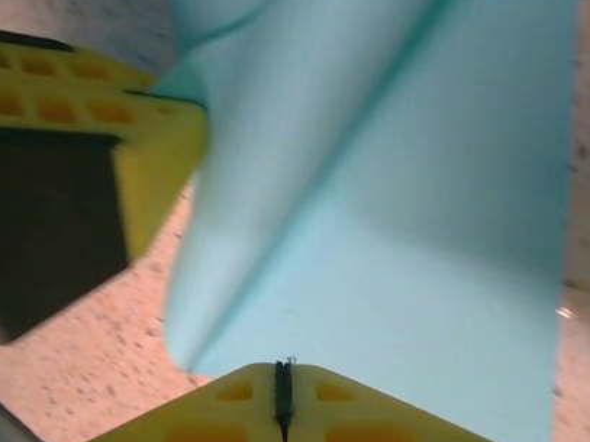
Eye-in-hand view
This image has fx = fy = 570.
Which lies at the greater depth: pixel <313, 222> or the sheet at <451, 193>?

pixel <313, 222>

Pixel <519, 23> or pixel <234, 118>, farther from camera?

pixel <234, 118>

How far does pixel <539, 326> lie from the point of view of this shot?

10.9 centimetres

Looking from the camera, how much further away is pixel <308, 122> than pixel <165, 432>?

5.5 centimetres

camera to pixel <15, 387> distance pls

30.3 centimetres

